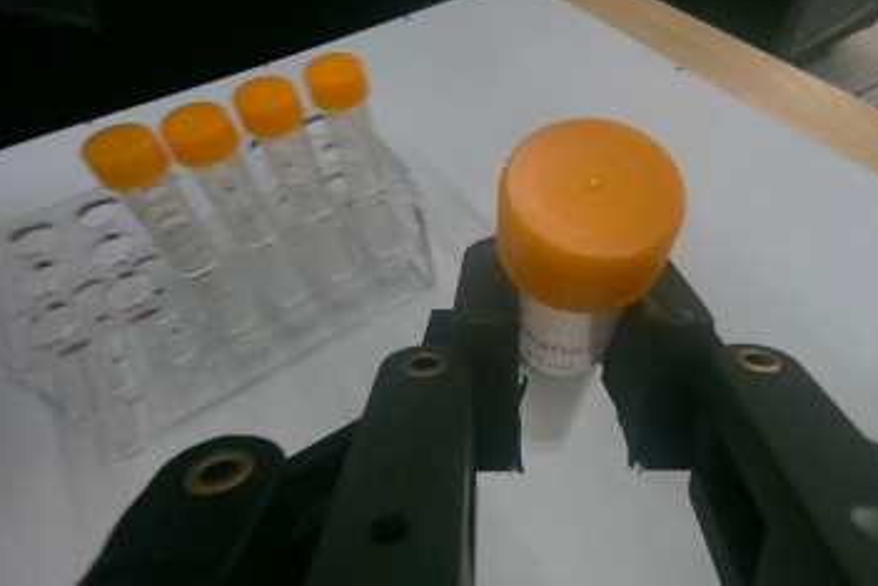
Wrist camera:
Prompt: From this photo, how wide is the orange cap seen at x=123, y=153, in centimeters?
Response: 2 cm

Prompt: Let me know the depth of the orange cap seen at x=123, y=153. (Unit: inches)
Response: 6 in

